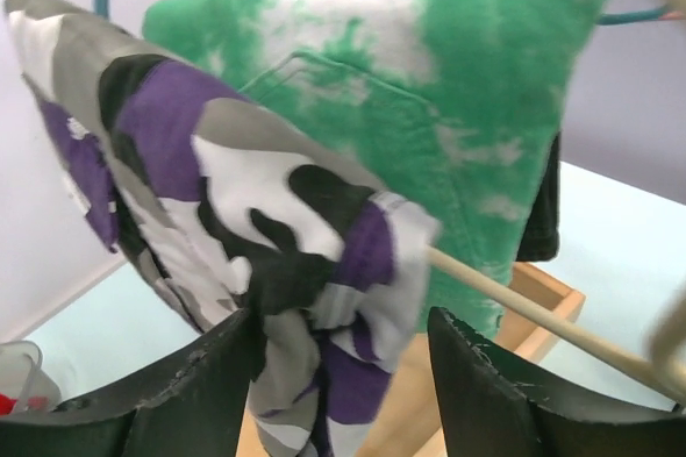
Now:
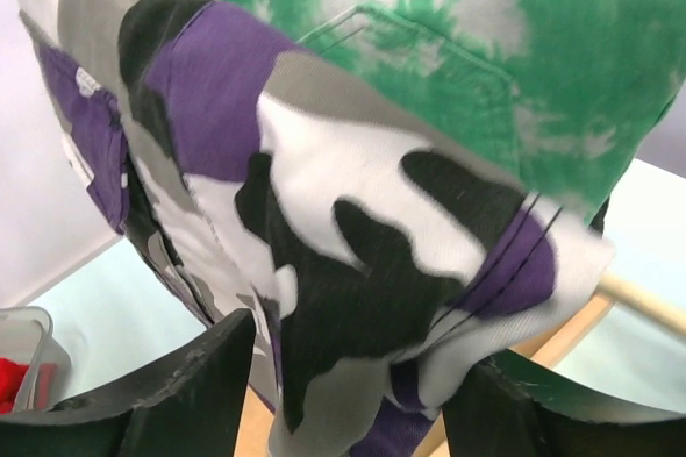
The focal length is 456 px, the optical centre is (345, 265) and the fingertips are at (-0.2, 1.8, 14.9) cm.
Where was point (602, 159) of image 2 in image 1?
[516, 165]
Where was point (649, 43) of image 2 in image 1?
[529, 65]
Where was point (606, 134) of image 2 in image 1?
[513, 143]
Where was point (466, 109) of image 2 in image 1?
[396, 131]
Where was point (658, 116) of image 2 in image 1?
[552, 124]
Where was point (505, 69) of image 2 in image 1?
[421, 95]
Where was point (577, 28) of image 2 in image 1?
[471, 57]
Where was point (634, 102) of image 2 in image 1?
[527, 114]
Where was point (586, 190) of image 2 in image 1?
[509, 192]
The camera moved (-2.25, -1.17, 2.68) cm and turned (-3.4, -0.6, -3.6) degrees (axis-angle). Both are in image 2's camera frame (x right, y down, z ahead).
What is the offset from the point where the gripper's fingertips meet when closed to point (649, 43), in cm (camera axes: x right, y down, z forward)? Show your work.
In image 1: (529, 65)
Lens distortion: small
Corrected for the turn = (529, 65) rotated by (3.4, 0.6, 3.6) degrees = (553, 44)
Parallax in x = 553 - 649 = -96 px
Pixels from centre = 553 - 345 = 208 px
Depth = (focal length * move right - pixels from centre * move ahead) / parallax = (456 * (-2.25) - 208 * 2.68) / (-96) = (-1026 - 557.44) / (-96) = -1583.44 / (-96) = 16.5 cm
Right of the camera ≈ 11.1 cm
Down from the camera ≈ -8.2 cm
From the fingertips = (right, down, depth) - fingertips = (11.1, -8.2, 16.5) - (-0.2, 1.8, 14.9) = (11.3, -10.0, 1.6) cm
Between the fingers? no
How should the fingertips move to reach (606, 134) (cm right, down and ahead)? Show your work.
In image 1: (513, 143)
Lens distortion: small
Corrected for the turn = (513, 143) rotated by (3.4, 0.6, 3.6) degrees = (530, 124)
Parallax in x = 530 - 606 = -76 px
Pixels from centre = 530 - 345 = 185 px
Depth = (focal length * move right - pixels from centre * move ahead) / parallax = (456 * (-2.25) - 185 * 2.68) / (-76) = (-1026 - 495.8) / (-76) = -1521.8 / (-76) = 20.0 cm
Right of the camera = (x - centre x) * depth / focal length = (606 - 345) * 20.0 / 456 = 11.4 cm
Down from the camera = (y - centre y) * depth / focal length = (134 - 265) * 20.0 / 456 = -5.7 cm
From the fingertips = (right, down, depth) - fingertips = (11.4, -5.7, 20.0) - (-0.2, 1.8, 14.9) = (11.6, -7.5, 5.1) cm
Between the fingers? no
